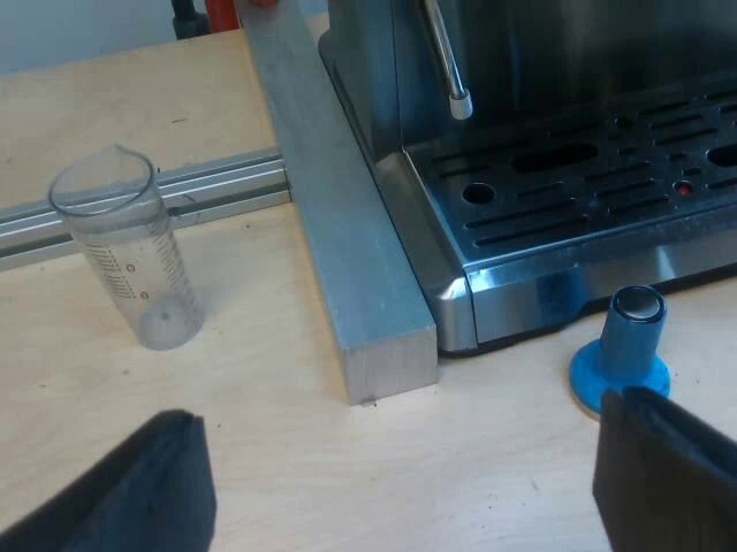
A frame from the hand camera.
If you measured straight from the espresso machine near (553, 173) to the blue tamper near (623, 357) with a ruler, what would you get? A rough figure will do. Looks like 13 centimetres.
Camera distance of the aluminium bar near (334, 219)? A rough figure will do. Looks like 42 centimetres.
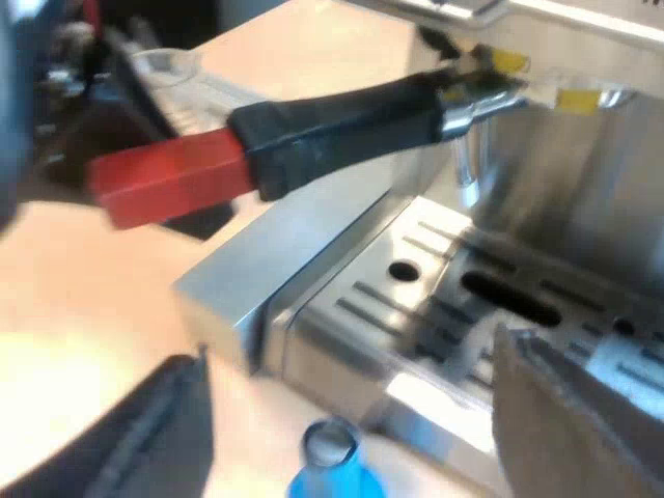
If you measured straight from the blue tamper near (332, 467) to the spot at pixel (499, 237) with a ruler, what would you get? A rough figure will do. Looks like 18 centimetres.
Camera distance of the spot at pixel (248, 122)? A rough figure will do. Looks like 22 centimetres.
